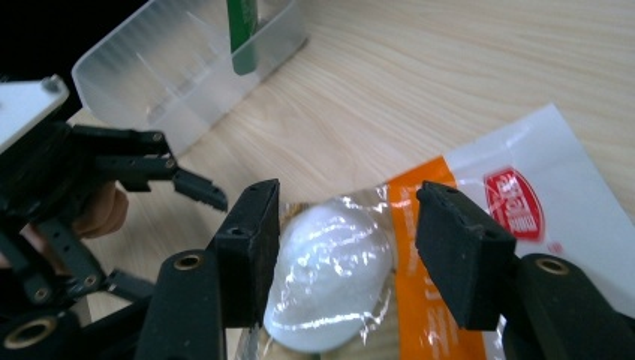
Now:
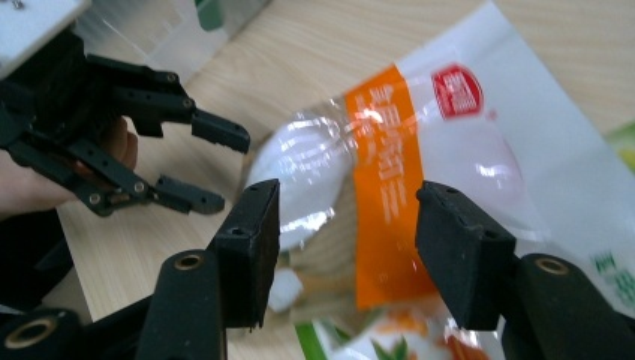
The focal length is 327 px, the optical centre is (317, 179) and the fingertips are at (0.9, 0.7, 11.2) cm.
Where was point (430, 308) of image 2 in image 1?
out of view
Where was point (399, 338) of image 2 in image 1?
out of view
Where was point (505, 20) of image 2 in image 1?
[569, 131]
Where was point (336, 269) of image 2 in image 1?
out of view
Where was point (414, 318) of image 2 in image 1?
out of view
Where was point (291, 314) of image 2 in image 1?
out of view
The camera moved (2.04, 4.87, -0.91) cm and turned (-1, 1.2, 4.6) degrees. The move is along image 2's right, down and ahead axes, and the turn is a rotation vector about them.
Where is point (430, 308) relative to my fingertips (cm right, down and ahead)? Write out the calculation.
Same point in image 1: out of view, so can't triangulate
Estimated depth ≈ 12.4 cm
Right of the camera = (x - centre x) × depth / focal length = (430 - 317) × 12.4 / 327 = 4.3 cm
Down from the camera = (y - centre y) × depth / focal length = (308 - 179) × 12.4 / 327 = 4.9 cm
Offset = (right, down, depth) - fingertips = (4.3, 4.9, 12.4) - (0.9, 0.7, 11.2) = (3.4, 4.2, 1.2) cm
Between the fingers? no
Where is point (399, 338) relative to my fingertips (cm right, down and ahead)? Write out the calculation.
Same point in image 1: out of view, so can't triangulate
Estimated depth ≈ 12.0 cm
Right of the camera = (x - centre x) × depth / focal length = (399 - 317) × 12.0 / 327 = 3.0 cm
Down from the camera = (y - centre y) × depth / focal length = (338 - 179) × 12.0 / 327 = 5.8 cm
Offset = (right, down, depth) - fingertips = (3.0, 5.8, 12.0) - (0.9, 0.7, 11.2) = (2.1, 5.1, 0.8) cm
Between the fingers? no
